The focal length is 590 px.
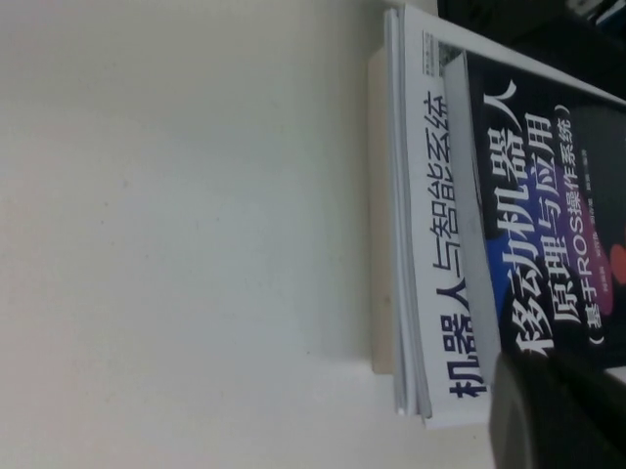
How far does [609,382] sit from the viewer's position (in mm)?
96

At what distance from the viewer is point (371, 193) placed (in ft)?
1.141

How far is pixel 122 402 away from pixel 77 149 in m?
0.114

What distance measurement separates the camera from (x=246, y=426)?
281 millimetres

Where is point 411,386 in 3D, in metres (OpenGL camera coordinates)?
(0.047, -0.066, -0.271)

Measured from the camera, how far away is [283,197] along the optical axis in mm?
322

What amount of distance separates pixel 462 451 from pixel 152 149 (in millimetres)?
243

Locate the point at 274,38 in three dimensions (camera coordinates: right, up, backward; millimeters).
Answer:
(-20, 120, -348)

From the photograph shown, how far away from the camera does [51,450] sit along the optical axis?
23.6cm

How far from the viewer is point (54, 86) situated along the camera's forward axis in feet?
0.883

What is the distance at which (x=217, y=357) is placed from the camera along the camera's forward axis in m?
0.281

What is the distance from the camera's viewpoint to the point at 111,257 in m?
0.266

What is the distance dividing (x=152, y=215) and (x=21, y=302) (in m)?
0.069

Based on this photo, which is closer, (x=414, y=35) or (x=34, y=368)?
(x=34, y=368)

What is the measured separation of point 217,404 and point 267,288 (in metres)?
0.062

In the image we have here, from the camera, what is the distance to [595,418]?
8.7 cm

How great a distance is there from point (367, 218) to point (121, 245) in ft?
0.473

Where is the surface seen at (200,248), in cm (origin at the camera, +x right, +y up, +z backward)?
(-5.4, -0.3, -28.9)
